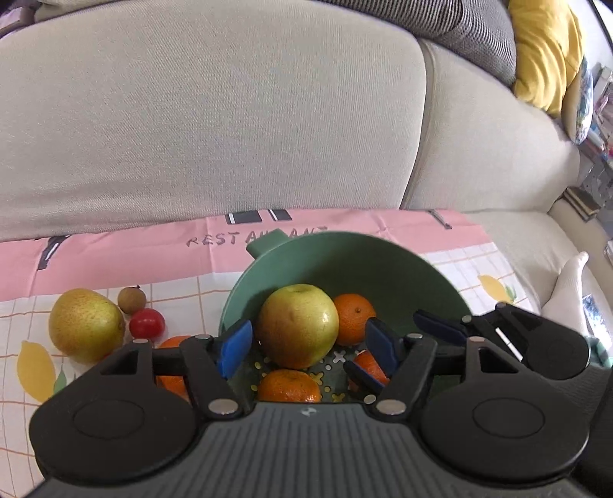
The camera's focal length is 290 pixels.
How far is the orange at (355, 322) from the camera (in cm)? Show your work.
Real size ≈ 4.3 cm
Edges: (353, 294), (357, 344)
Apparent size = sqrt((357 - 353)^2 + (344 - 294)^2) = 50 px
Depth = focal length * real size / apparent size = 290 * 4.3 / 50 = 24.9 cm
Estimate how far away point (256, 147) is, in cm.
32.4
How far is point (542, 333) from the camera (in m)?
0.117
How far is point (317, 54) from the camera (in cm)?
28.9
